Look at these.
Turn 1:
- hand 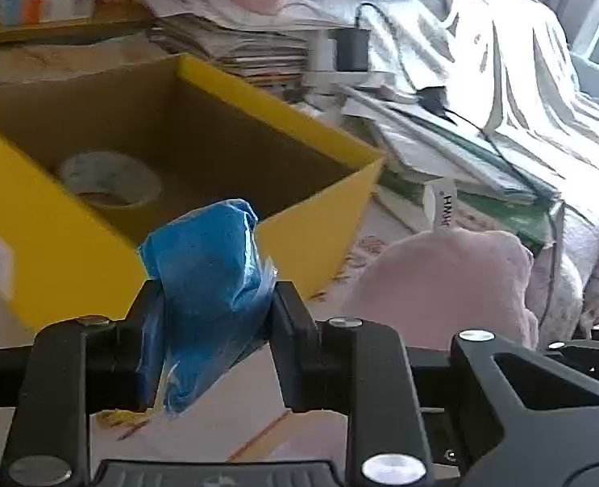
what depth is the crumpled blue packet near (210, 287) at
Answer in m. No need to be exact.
0.14 m
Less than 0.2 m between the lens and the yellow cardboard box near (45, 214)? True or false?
false
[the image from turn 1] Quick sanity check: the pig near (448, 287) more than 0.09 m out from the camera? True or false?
true
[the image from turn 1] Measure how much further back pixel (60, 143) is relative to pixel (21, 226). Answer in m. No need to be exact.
0.12 m
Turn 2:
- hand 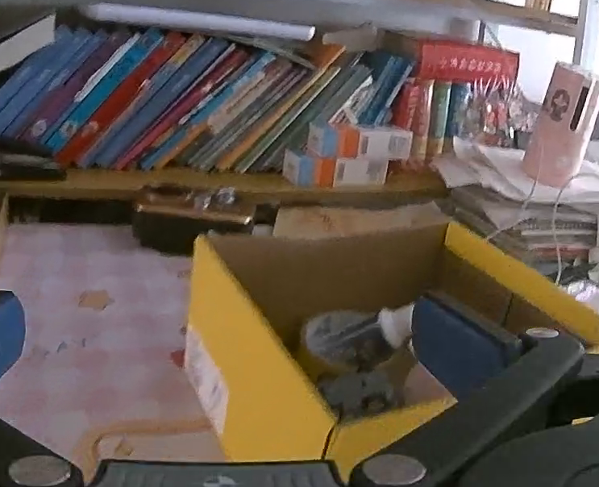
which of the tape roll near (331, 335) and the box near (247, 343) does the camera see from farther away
the tape roll
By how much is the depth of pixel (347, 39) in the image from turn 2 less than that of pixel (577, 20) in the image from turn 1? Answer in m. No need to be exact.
2.42 m
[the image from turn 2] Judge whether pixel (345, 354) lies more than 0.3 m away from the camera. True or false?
true
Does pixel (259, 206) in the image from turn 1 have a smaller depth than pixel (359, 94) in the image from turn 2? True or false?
true
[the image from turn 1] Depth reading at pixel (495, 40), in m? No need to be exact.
2.15 m
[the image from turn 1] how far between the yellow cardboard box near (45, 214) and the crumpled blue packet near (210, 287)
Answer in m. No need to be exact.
0.20 m
